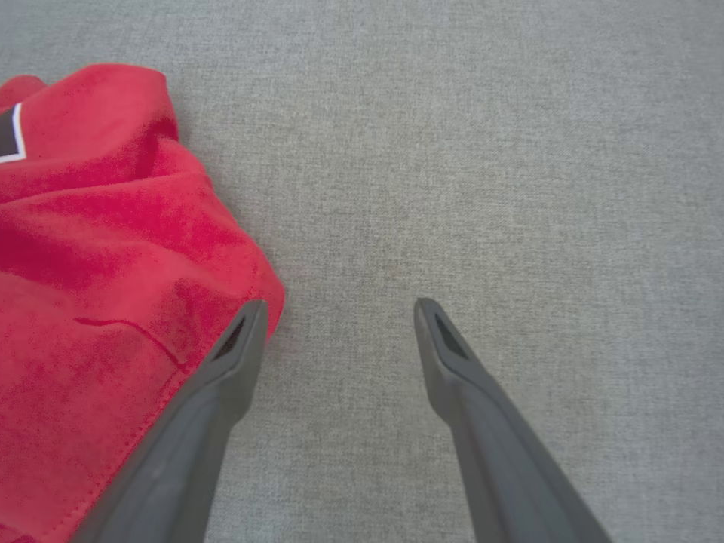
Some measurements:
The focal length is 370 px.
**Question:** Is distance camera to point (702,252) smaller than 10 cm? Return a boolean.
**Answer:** False

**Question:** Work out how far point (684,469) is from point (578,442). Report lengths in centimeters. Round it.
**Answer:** 4

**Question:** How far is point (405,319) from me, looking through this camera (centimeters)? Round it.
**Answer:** 15

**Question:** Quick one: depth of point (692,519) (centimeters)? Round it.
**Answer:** 14

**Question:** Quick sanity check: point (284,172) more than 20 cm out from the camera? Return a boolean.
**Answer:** False

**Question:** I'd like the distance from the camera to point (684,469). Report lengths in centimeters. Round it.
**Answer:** 14

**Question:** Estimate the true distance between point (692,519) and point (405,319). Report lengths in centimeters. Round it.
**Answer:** 13

